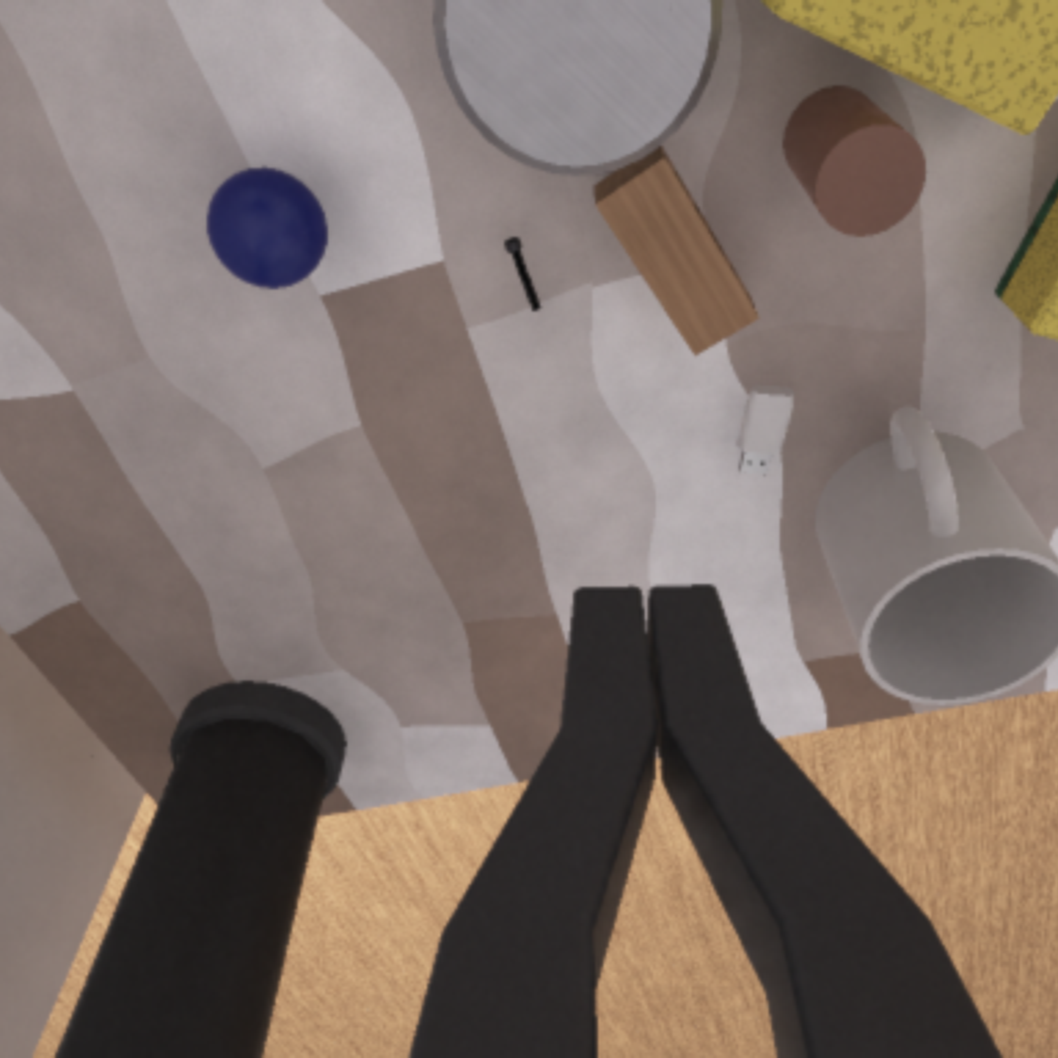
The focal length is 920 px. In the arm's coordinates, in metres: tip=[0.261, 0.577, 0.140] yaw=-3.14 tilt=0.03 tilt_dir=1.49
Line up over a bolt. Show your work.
Bolt: pixel (524, 276)
Going straight down, the gripper lands at: (596, 159)
Gap right in the picture ≈ -0.027 m
Gap up in the picture ≈ -0.041 m
Picture right, in the arm's axes = (cos(yaw), sin(yaw)) = (cos(-3.14), sin(-3.14)) = (-1.000, -0.002)
Picture up, in the arm's axes = (-sin(yaw), cos(yaw)) = (0.002, -1.000)
Move = gap right × picture right + gap up × picture up = -0.027 × (-1.000, -0.002) + (-0.041) × (0.002, -1.000) = (0.027, 0.041) m
Target = tip + move = (0.261, 0.577) + (0.027, 0.041) = (0.288, 0.618) m
Distance to move = √(0.027² + 0.041²) = 0.049 m
Already lined up (within 0.02 m)? 0.049 ≥ 0.02, so no
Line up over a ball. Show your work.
Ball: pixel (265, 227)
Going straight down, the gripper lands at: (596, 159)
Gap right in the picture ≈ -0.109 m
Gap up in the picture ≈ -0.009 m
Picture right, in the arm's axes = (cos(yaw), sin(yaw)) = (cos(-3.14), sin(-3.14)) = (-1.000, -0.002)
Picture up, in the arm's axes = (-sin(yaw), cos(yaw)) = (0.002, -1.000)
Move = gap right × picture right + gap up × picture up = -0.109 × (-1.000, -0.002) + (-0.009) × (0.002, -1.000) = (0.109, 0.009) m
Target = tip + move = (0.261, 0.577) + (0.109, 0.009) = (0.370, 0.586) m
Distance to move = √(0.109² + 0.009²) = 0.109 m
Already lined up (within 0.02 m)? 0.109 ≥ 0.02, so no
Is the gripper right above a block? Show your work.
Block: pixel (676, 249)
Going straight down, the gripper lands at: (596, 159)
Gap right in the picture ≈ 0.027 m
Gap up in the picture ≈ -0.025 m
Picture right, in the arm's axes = (cos(yaw), sin(yaw)) = (cos(-3.14), sin(-3.14)) = (-1.000, -0.002)
Picture up, in the arm's axes = (-sin(yaw), cos(yaw)) = (0.002, -1.000)
Move = gap right × picture right + gap up × picture up = 0.027 × (-1.000, -0.002) + (-0.025) × (0.002, -1.000) = (-0.027, 0.025) m
Target = tip + move = (0.261, 0.577) + (-0.027, 0.025) = (0.234, 0.602) m
Distance to move = √((-0.027)² + 0.025²) = 0.037 m
Lined up (within 0.02 m)? 0.037 ≥ 0.02, so no
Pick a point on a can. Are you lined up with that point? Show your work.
Can: pixel (577, 75)
Going straight down, the gripper lands at: (596, 159)
Gap right in the picture ≈ -0.007 m
Gap up in the picture ≈ 0.034 m
Picture right, in the arm's axes = (cos(yaw), sin(yaw)) = (cos(-3.14), sin(-3.14)) = (-1.000, -0.002)
Picture up, in the arm's axes = (-sin(yaw), cos(yaw)) = (0.002, -1.000)
Move = gap right × picture right + gap up × picture up = -0.007 × (-1.000, -0.002) + 0.034 × (0.002, -1.000) = (0.007, -0.034) m
Target = tip + move = (0.261, 0.577) + (0.007, -0.034) = (0.268, 0.543) m
Distance to move = √(0.007² + (-0.034)²) = 0.035 m
Lined up (within 0.02 m)? 0.035 ≥ 0.02, so no
